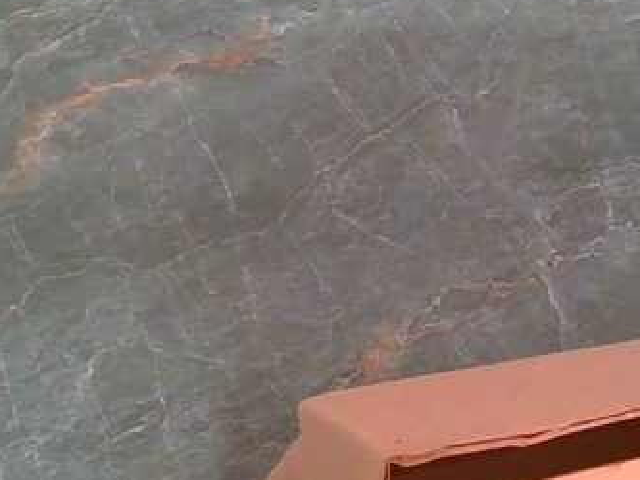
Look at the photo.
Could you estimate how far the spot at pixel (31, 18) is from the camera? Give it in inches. 8.6 in
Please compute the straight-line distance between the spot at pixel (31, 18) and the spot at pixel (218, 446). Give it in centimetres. 13.0 cm
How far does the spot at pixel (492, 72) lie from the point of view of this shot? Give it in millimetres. 254 mm
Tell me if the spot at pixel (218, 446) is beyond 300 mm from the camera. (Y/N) N
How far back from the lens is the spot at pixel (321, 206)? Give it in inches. 8.9 in
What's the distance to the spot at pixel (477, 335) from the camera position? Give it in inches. 9.0 in
